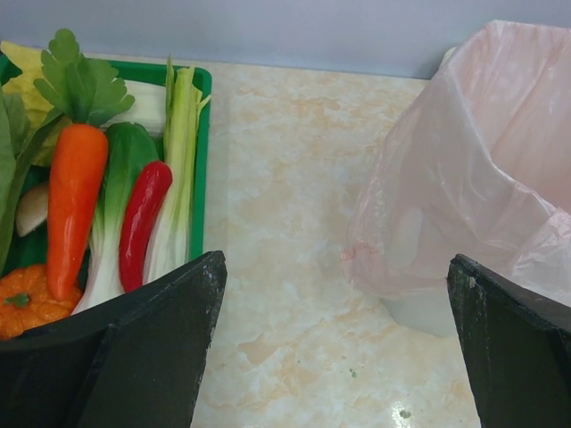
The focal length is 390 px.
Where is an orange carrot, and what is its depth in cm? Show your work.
Location: (80, 153)
Opposite edges: (49, 289), (87, 124)
Size in pixels = sqrt((87 - 49)**2 + (289 - 124)**2) = 169 px
Real size ~ 16.2 cm
Distance = focal length * real size / size in pixels = 390 * 16.2 / 169 = 37.4 cm
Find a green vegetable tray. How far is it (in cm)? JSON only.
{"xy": [149, 73], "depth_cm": 49.5}
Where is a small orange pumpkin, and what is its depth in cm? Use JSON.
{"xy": [18, 307], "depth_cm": 33.0}
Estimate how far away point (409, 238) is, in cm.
30.6
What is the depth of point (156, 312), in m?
0.094
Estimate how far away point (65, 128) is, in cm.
37.7
